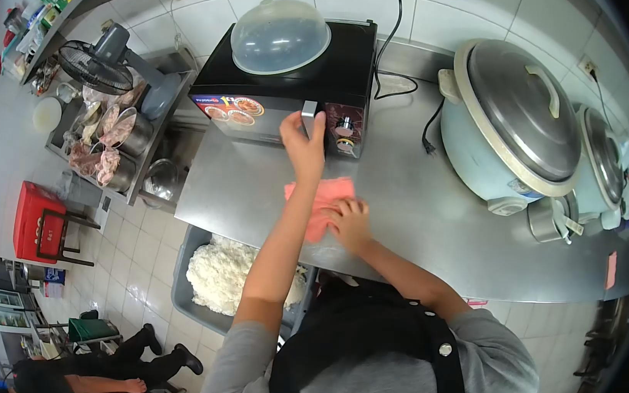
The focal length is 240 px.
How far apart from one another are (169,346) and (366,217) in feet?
5.519

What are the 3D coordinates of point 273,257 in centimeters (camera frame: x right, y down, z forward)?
(-6.6, 10.1, 37.6)

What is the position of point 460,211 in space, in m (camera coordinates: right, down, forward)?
(0.398, 0.042, 0.555)

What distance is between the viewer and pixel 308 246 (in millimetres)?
605

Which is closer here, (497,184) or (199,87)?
(497,184)

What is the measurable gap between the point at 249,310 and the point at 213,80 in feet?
1.694

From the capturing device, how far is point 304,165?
0.403m

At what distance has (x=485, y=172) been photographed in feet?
1.429

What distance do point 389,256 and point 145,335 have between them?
1.770m

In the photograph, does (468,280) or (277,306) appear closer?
(277,306)

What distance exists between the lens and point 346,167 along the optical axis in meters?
0.653

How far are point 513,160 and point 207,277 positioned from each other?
915 mm

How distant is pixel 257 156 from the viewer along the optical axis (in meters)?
0.709

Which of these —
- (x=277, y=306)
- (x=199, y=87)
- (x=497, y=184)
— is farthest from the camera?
(x=199, y=87)

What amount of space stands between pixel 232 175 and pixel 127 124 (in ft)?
1.825

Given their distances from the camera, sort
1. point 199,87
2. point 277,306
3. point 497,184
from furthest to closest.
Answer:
1. point 199,87
2. point 497,184
3. point 277,306

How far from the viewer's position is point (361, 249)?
51.8 centimetres

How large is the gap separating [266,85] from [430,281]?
1.884 feet

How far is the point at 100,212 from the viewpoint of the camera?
1574 mm

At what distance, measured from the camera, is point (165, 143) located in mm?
1478

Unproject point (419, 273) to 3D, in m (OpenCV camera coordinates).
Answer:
(0.213, 0.155, 0.423)

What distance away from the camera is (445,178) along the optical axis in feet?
1.949
